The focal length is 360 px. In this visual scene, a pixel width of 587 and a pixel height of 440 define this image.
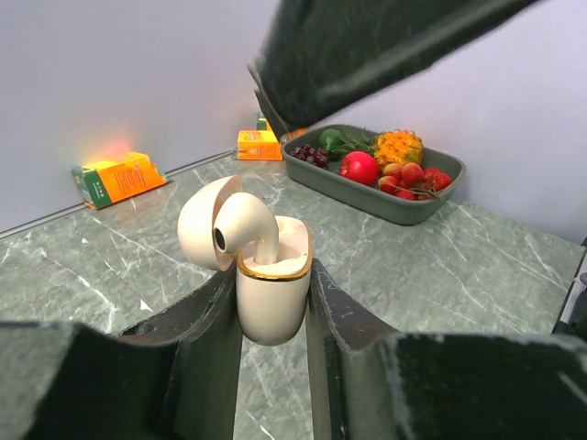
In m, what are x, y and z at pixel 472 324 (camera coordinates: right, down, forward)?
(0.241, 0.136, 0.476)

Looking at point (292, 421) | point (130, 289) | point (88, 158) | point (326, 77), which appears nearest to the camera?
point (326, 77)

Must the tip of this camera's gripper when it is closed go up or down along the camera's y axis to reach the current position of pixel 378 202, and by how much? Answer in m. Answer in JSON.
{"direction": "up", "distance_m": 0.054}

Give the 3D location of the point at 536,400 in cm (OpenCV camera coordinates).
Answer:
(2.1, 1.5, 3.0)

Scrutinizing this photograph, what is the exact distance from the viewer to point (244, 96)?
874 millimetres

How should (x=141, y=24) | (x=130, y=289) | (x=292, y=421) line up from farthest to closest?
(x=141, y=24), (x=130, y=289), (x=292, y=421)

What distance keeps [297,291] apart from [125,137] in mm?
721

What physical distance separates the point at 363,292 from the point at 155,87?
1.841 feet

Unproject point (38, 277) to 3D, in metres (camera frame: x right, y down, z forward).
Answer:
(-0.368, 0.080, 0.516)

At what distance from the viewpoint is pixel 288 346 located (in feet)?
1.440

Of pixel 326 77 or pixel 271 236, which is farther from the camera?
pixel 271 236

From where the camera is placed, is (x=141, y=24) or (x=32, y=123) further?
(x=141, y=24)

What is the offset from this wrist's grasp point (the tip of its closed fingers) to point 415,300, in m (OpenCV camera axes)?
(0.181, 0.093, 0.359)

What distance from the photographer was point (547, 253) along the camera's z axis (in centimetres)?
60.7

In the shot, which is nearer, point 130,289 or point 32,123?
point 130,289

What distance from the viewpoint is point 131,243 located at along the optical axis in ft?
1.929

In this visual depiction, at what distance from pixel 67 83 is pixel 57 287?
34.3 cm

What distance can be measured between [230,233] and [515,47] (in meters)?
0.735

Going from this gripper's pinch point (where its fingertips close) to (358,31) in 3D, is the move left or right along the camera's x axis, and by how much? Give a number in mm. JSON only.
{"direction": "right", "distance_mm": 17}

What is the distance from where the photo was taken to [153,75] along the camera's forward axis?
2.285ft

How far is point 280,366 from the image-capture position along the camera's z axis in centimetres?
41.6

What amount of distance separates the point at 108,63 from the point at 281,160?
0.398 meters

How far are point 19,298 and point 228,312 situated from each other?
524 mm

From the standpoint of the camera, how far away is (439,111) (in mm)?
754

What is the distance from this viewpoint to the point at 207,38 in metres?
0.737

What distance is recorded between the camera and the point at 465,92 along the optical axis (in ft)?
2.310

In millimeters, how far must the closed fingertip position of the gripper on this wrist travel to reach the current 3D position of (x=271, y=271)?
50
